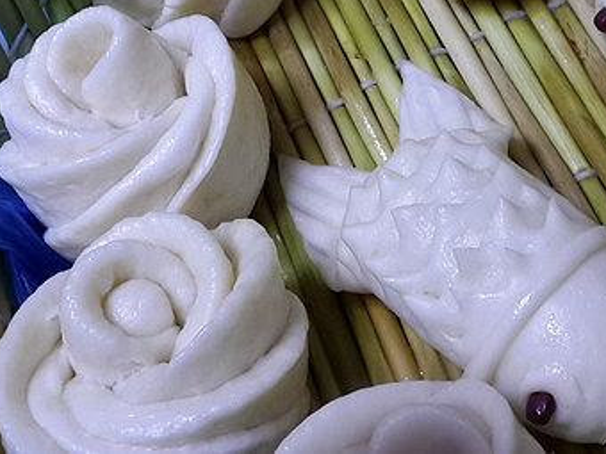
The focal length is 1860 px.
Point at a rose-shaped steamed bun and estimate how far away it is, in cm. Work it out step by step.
Location: (131, 125)
Opposite edges: (9, 129), (262, 121)
Apparent size = √((262 − 9)² + (129 − 121)²) = 253 px
Physical size ≈ 6.2 cm
Distance from the camera = focal length × physical size / apparent size = 1860 × 6.2 / 253 = 45.6 cm
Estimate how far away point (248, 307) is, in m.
0.416
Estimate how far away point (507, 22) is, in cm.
51.0
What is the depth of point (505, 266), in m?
0.421
